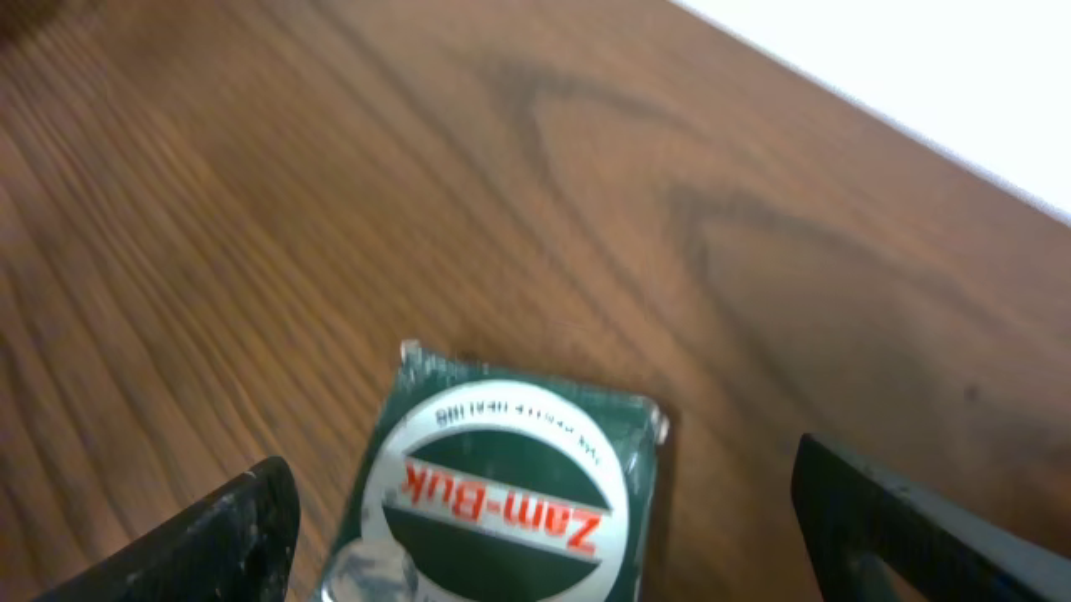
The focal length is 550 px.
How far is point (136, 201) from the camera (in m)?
0.178
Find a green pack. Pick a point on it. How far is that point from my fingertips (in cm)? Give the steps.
Where the fingertips would meet: at (529, 497), depth ≈ 9.5 cm
Green pack: at (504, 485), depth ≈ 11.6 cm
Ahead = object depth - fingertip depth = 11.6 - 9.5 = 2.1 cm
Right of the fingertips ≈ -0.5 cm
Down from the fingertips ≈ 0.5 cm
Distance = sqrt(ahead^2 + right^2 + down^2) = sqrt(2.1^2 + (-0.5)^2 + 0.5^2) = 2.2 cm
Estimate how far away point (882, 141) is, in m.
0.210
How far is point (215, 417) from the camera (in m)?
0.144
